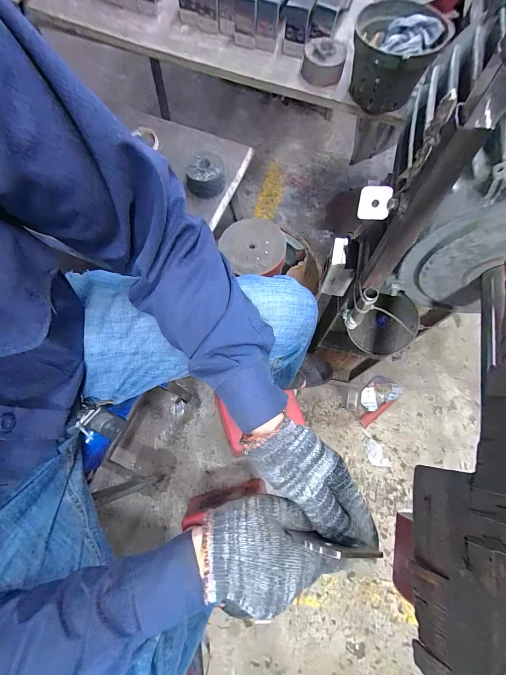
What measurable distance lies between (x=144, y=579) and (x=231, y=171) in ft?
2.931

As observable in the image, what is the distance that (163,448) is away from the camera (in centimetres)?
103.0

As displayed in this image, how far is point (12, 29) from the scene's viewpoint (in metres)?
0.199

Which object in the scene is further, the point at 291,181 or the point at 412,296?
the point at 291,181

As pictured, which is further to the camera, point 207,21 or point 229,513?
point 207,21

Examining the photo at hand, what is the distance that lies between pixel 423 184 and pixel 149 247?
255 mm

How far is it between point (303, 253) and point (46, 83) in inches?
30.55

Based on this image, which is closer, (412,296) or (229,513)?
(229,513)

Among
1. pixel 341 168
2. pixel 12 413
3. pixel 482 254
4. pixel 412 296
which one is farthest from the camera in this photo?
pixel 341 168

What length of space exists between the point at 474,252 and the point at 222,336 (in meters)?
0.267

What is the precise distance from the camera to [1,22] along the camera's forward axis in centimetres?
19.4

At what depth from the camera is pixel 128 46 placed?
0.832m

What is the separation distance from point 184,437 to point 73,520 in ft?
2.348

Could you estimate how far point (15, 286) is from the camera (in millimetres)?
232

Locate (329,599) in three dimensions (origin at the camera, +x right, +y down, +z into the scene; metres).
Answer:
(0.256, 0.889, 0.845)

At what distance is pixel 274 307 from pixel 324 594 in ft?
3.437

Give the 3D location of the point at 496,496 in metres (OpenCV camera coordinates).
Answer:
(0.112, 0.075, 0.122)

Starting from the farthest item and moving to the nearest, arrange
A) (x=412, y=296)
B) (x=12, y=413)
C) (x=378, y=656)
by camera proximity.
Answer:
(x=378, y=656), (x=412, y=296), (x=12, y=413)

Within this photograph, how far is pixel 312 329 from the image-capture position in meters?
0.409

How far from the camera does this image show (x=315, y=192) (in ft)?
4.866

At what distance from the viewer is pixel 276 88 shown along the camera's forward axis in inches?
29.88

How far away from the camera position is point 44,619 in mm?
221

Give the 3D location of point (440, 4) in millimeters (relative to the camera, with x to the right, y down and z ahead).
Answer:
(444, -770, 786)
